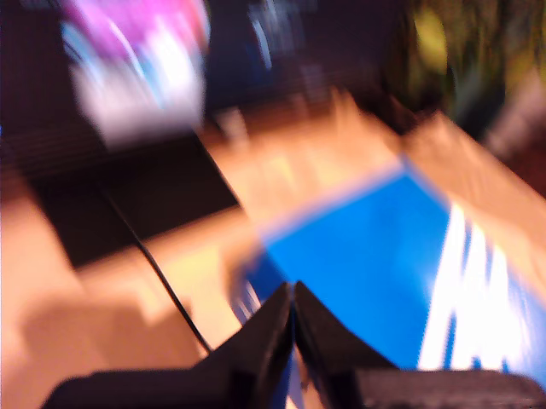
Depth reading at the spot at (341, 85), in mm? Answer: 418 mm
Depth to the spot at (339, 386), please. [mm] Answer: 66 mm
How far is the spot at (408, 276) from where the picture was taken, in mm? Answer: 311 mm
The spot at (422, 198) from the spot at (341, 85), distance, in mm? Answer: 151 mm
